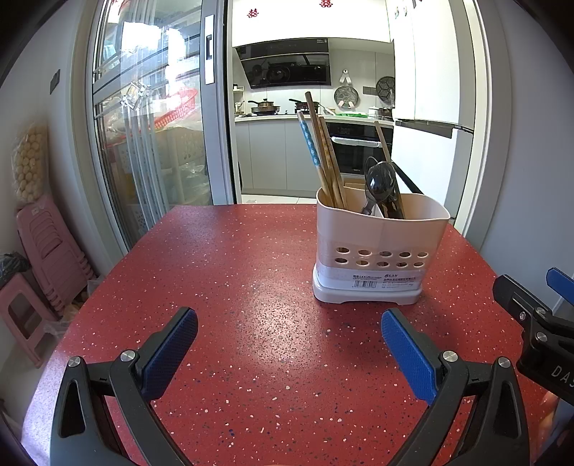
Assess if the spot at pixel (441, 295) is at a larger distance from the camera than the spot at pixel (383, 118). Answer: No
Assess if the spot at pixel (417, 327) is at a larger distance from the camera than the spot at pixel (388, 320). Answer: Yes
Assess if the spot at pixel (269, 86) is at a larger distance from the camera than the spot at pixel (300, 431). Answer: Yes
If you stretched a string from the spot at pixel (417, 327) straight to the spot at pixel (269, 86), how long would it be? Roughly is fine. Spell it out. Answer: Two hundred fifty-three centimetres
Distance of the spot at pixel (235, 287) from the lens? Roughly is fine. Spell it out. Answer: Thirty-one centimetres
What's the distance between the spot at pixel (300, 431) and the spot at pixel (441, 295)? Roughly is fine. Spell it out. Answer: Twenty-seven centimetres
